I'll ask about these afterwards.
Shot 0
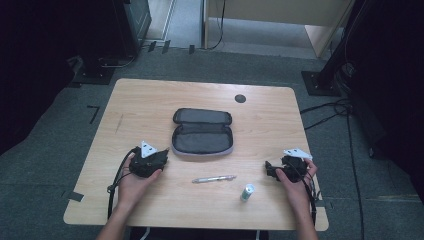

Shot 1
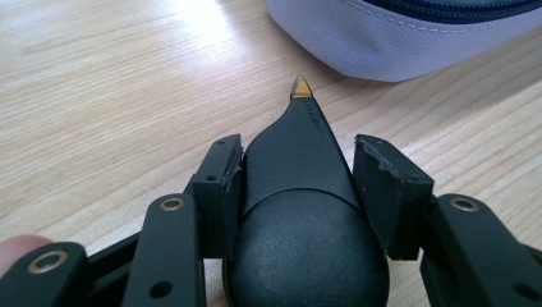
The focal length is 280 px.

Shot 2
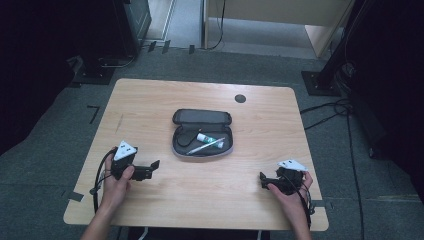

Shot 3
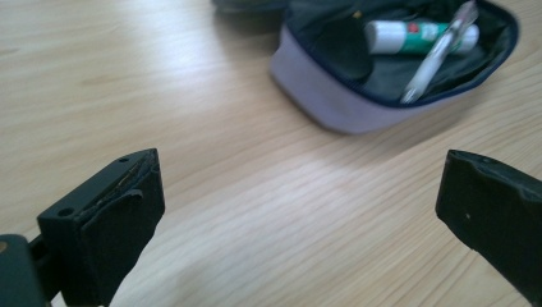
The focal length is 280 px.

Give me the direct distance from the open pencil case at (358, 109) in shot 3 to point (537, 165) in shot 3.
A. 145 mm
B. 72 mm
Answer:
A. 145 mm
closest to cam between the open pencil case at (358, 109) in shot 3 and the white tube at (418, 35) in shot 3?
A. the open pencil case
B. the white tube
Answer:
A. the open pencil case
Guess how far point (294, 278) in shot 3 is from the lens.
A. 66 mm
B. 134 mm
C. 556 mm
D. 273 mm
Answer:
B. 134 mm
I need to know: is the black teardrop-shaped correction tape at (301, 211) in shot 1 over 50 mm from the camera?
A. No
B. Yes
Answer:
B. Yes
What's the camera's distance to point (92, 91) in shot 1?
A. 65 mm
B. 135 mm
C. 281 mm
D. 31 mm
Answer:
B. 135 mm
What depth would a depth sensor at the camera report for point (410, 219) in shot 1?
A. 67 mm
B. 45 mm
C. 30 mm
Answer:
A. 67 mm
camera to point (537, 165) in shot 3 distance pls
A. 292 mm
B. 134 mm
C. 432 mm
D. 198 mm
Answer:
D. 198 mm
